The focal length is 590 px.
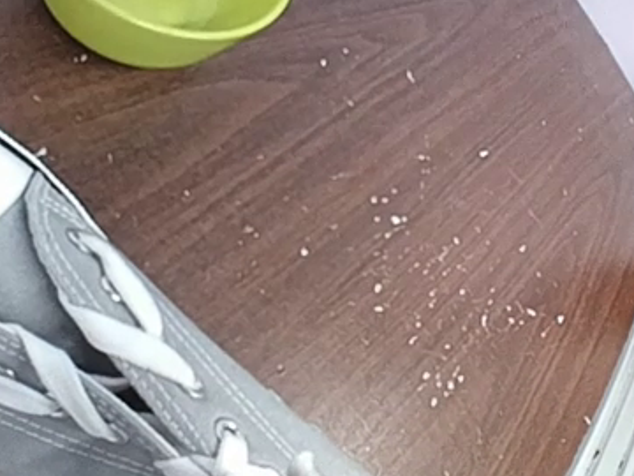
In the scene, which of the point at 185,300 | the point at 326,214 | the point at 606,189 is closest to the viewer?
the point at 185,300

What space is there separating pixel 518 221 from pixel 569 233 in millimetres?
64

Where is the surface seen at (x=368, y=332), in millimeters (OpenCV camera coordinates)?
(23, 42, 263)

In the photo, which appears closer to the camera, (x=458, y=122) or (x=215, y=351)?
(x=215, y=351)

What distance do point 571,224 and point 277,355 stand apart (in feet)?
0.884

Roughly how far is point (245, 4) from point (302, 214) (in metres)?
0.095

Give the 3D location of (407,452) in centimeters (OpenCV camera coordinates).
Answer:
(4.1, 9.6, 25.3)

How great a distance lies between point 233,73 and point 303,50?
0.050m

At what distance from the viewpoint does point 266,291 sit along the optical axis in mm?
239

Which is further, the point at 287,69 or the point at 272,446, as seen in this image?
the point at 287,69

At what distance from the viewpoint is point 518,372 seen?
316 millimetres

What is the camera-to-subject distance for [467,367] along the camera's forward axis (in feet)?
0.957

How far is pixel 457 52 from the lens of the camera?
15.29 inches

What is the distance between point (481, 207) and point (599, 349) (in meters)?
0.140

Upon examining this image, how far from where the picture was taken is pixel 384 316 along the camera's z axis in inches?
10.67

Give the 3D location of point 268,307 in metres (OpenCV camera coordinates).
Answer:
(-0.019, 0.028, 0.237)

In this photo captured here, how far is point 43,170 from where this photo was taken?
0.544ft

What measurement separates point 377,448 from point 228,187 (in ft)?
0.420

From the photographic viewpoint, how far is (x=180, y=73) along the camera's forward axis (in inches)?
9.76

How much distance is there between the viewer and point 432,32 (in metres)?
0.377

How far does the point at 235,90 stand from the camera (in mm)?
263

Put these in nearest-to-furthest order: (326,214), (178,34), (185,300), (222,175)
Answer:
(178,34), (185,300), (222,175), (326,214)

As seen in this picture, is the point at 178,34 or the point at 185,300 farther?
the point at 185,300
